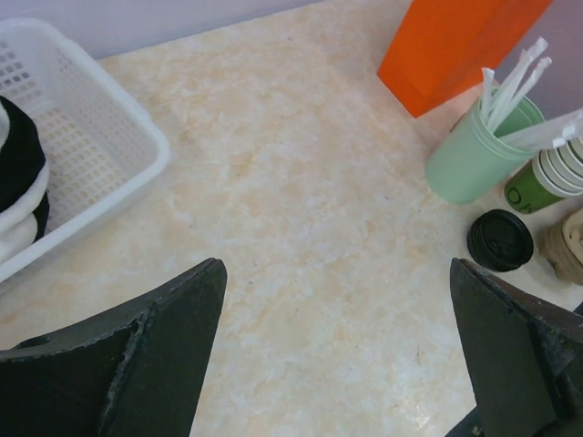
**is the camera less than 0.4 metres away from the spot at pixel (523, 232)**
No

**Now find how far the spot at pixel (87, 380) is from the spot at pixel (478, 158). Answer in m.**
0.540

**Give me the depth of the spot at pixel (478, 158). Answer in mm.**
513

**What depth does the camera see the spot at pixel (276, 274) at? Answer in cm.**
52.5

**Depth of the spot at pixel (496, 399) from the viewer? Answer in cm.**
10.0

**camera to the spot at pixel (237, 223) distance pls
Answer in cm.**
54.6

